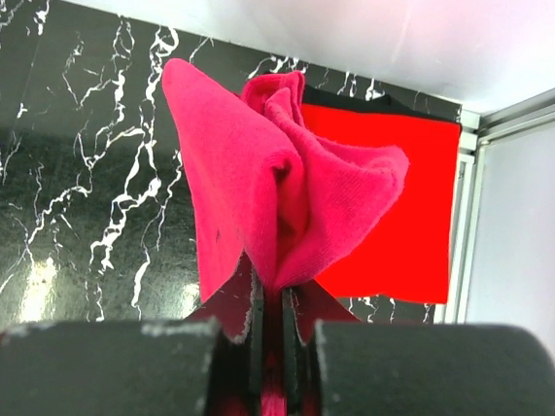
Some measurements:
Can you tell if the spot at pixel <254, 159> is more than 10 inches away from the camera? no
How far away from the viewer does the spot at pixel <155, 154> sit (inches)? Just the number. 16.6
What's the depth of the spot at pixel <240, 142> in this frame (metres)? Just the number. 0.123
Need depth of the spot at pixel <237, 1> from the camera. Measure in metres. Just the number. 0.362
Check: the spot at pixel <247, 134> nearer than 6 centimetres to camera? no
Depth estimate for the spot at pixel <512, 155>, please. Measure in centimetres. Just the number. 47.9
